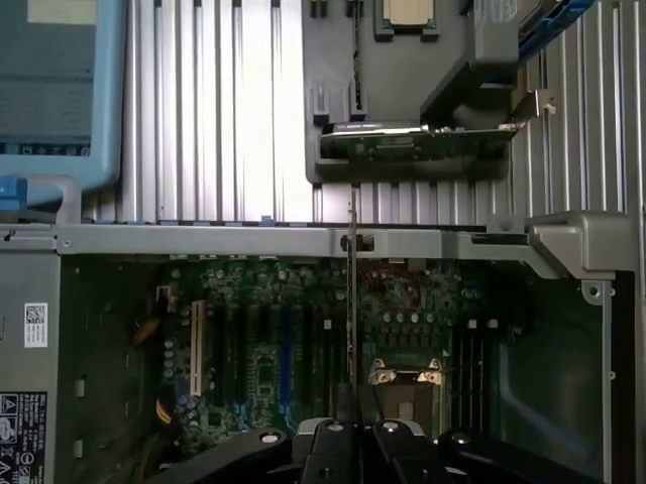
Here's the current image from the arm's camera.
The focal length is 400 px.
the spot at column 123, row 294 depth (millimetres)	311
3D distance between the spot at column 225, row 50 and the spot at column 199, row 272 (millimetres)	227
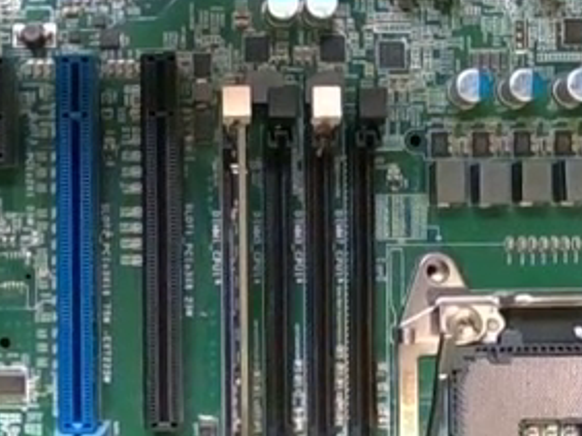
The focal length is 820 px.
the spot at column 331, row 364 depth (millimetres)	203
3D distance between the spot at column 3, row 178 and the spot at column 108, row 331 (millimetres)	46
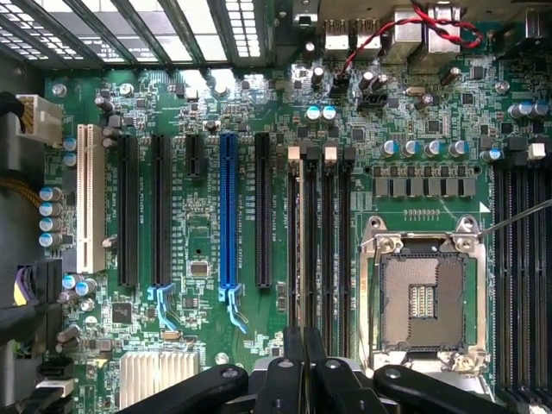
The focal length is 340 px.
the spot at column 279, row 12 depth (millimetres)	183
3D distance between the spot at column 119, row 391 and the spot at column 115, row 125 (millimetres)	163
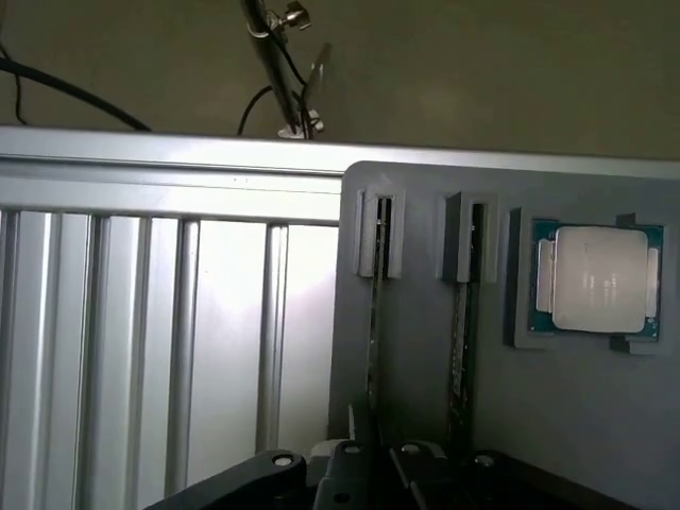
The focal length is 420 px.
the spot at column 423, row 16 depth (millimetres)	1061
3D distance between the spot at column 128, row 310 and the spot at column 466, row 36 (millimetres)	1139
